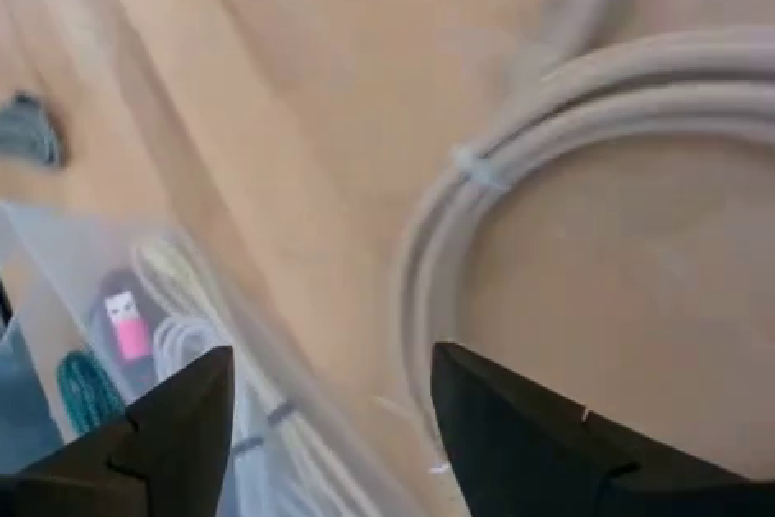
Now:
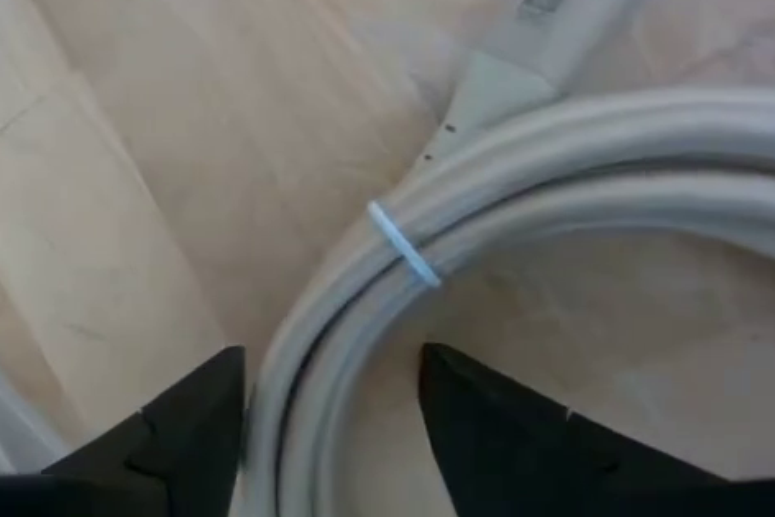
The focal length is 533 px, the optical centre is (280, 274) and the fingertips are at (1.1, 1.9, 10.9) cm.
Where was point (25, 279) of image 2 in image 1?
[251, 223]
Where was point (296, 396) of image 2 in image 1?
[415, 274]
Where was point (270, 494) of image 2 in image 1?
[400, 329]
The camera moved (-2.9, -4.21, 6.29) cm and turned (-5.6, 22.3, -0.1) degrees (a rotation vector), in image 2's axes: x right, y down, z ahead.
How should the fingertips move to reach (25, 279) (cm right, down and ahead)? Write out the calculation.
Match in image 1: (251, 223)
Lens distortion: small
Corrected for the turn = (251, 223) rotated by (5.6, -22.3, 0.1) degrees = (24, 160)
Parallax in y = 160 - 279 = -119 px
Pixels from centre = 160 - 274 = -114 px
Depth = (focal length * move down - pixels from centre * move ahead) / parallax = (533 * (-4.21) - (-114) * 6.29) / (-119) = (-2243.93 - (-717.06)) / (-119) = -1526.87 / (-119) = 12.8 cm
Right of the camera = (x - centre x) * depth / focal length = (25 - 280) * 12.8 / 533 = -6.1 cm
Down from the camera = (y - centre y) * depth / focal length = (279 - 274) * 12.8 / 533 = 0.1 cm
From the fingertips = (right, down, depth) - fingertips = (-6.1, 0.1, 12.8) - (1.1, 1.9, 10.9) = (-7.2, -1.8, 1.9) cm
Would the fingertips close on that exact spot? no
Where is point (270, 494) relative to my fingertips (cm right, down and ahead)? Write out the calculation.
Match in image 1: (400, 329)
Lens distortion: small
Corrected for the turn = (400, 329) rotated by (5.6, -22.3, 0.1) degrees = (189, 276)
Parallax in y = 276 - 494 = -218 px
Pixels from centre = 276 - 274 = 2 px
Depth = (focal length * move down - pixels from centre * move ahead) / parallax = (533 * (-4.21) - 2 * 6.29) / (-218) = (-2243.93 - 12.58) / (-218) = -2256.51 / (-218) = 10.4 cm
Right of the camera = (x - centre x) * depth / focal length = (270 - 280) * 10.4 / 533 = -0.2 cm
Down from the camera = (y - centre y) * depth / focal length = (494 - 274) * 10.4 / 533 = 4.3 cm
From the fingertips = (right, down, depth) - fingertips = (-0.2, 4.3, 10.4) - (1.1, 1.9, 10.9) = (-1.3, 2.4, -0.5) cm
Would the fingertips close on that exact spot? no
